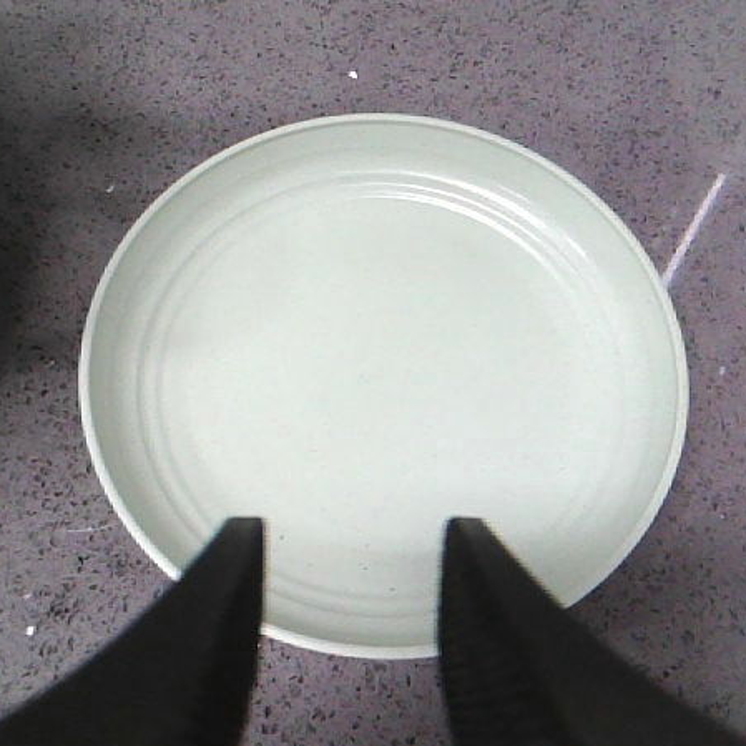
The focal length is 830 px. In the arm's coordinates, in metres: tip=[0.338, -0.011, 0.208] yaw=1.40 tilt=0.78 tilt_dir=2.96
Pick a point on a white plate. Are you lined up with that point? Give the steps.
White plate: at (377, 328)
Going straight down, the gripper lands at: (341, 659)
Offset right in the image: about 0.012 m
Offset up in the image: about 0.117 m
Image right, in the arm's axes = (cos(yaw), sin(yaw)) = (cos(1.40), sin(1.40)) = (0.170, 0.985)
Image up, in the arm's axes = (-sin(yaw), cos(yaw)) = (-0.985, 0.170)
Move = offset right * image right + offset up * image up = 0.012 * (0.170, 0.985) + 0.117 * (-0.985, 0.170) = (-0.113, 0.032) m
New position = tip + move = (0.338, -0.011) + (-0.113, 0.032) = (0.225, 0.021) m
Distance to move = sqrt((-0.113)^2 + 0.032^2) = 0.117 m
Lined up (within 0.02 m)? 0.117 >= 0.02, so no
